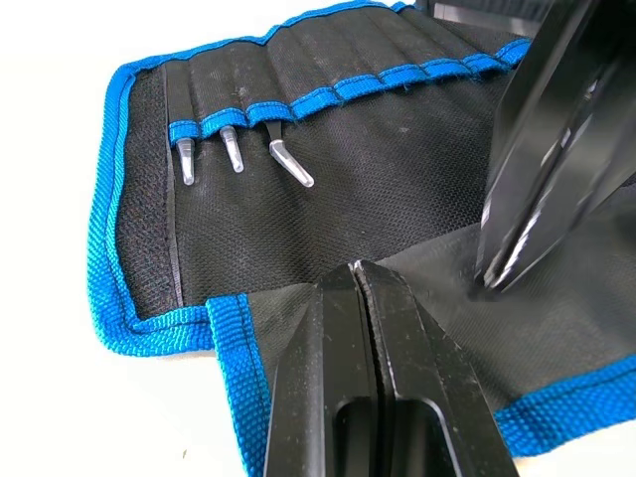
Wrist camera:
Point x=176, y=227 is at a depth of 0.116 m.
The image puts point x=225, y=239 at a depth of 0.111 m.
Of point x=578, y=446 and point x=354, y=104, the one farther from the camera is point x=354, y=104.
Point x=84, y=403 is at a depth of 0.092 m.
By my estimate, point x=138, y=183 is 0.129 m from the camera.
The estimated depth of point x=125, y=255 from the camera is 0.111 m.
